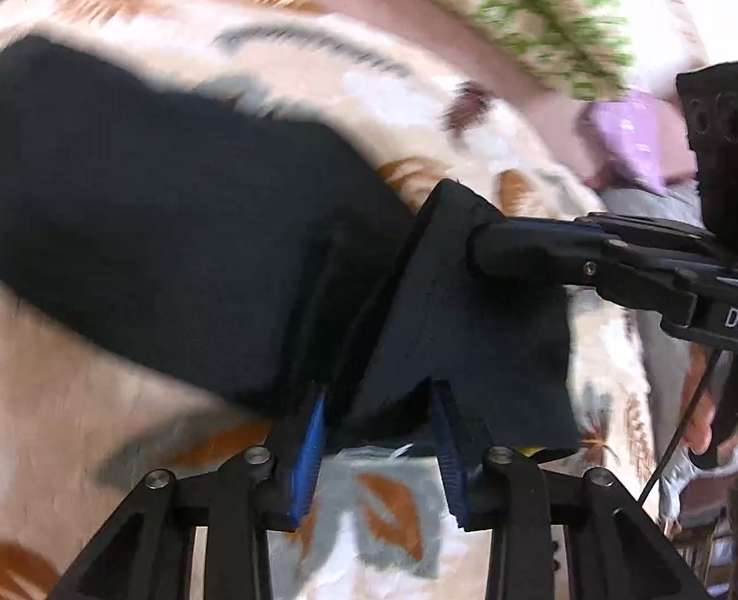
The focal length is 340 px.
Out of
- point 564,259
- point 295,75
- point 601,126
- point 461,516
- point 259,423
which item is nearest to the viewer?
point 461,516

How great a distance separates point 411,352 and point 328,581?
10.5 cm

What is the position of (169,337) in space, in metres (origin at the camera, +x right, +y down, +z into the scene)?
(-0.075, 0.014, 0.112)

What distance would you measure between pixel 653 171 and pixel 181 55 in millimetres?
766

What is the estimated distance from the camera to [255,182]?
0.481ft

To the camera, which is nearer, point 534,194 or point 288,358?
point 288,358

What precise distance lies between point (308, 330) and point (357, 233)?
58mm

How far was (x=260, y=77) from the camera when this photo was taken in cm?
20.0

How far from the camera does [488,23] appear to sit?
29.8 cm

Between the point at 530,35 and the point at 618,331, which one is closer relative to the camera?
the point at 530,35

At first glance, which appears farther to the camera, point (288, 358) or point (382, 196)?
point (382, 196)

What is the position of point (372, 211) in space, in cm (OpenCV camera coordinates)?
(0.2, -4.8, 18.3)

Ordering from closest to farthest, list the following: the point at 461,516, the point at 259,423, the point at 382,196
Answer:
the point at 461,516 < the point at 259,423 < the point at 382,196

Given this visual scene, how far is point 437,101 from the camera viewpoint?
33.7 cm

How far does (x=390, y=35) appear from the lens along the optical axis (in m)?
0.359

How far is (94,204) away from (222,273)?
2.55 inches

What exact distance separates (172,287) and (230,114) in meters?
0.095

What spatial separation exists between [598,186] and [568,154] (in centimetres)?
13.4

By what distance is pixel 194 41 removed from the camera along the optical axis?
0.178 metres

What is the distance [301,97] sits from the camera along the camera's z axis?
21.4 cm

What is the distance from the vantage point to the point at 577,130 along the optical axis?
1.529 feet

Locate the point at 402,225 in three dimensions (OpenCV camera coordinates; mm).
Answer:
(19, -43, 193)

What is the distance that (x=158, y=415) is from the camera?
0.103 meters
